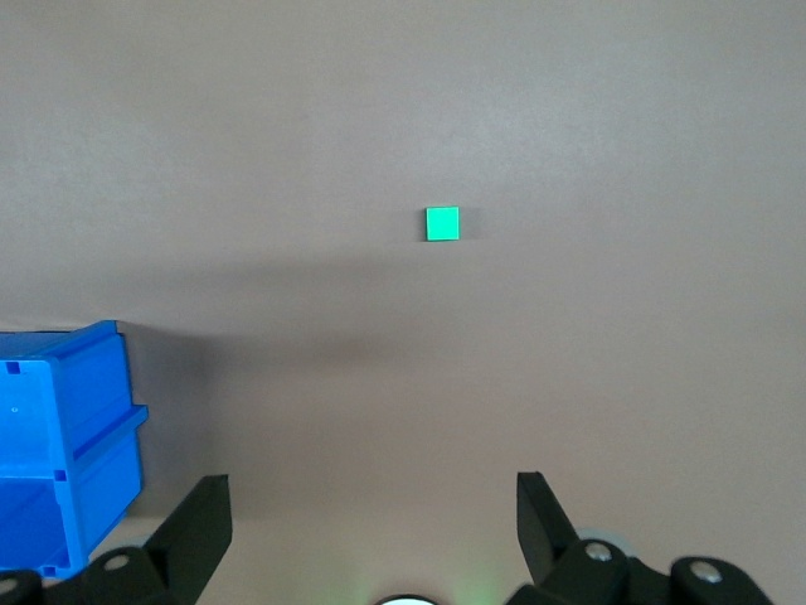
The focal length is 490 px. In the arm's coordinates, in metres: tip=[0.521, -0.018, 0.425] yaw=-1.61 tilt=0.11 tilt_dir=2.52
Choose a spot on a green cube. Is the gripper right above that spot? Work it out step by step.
Green cube: pixel (441, 219)
Spot straight below the gripper: (415, 278)
Gap right in the picture ≈ 0.030 m
Gap up in the picture ≈ 0.070 m
Picture right, in the arm's axes = (cos(yaw), sin(yaw)) = (cos(-1.61), sin(-1.61)) = (-0.039, -0.999)
Picture up, in the arm's axes = (-sin(yaw), cos(yaw)) = (0.999, -0.039)
Move = gap right · picture right + gap up · picture up = 0.030 · (-0.039, -0.999) + 0.070 · (0.999, -0.039) = (0.069, -0.033) m
New position = tip + move = (0.521, -0.018) + (0.069, -0.033) = (0.590, -0.051) m
Length of the move = √(0.069² + (-0.033)²) = 0.076 m
Lined up (within 0.02 m)? 0.076 ≥ 0.02, so no
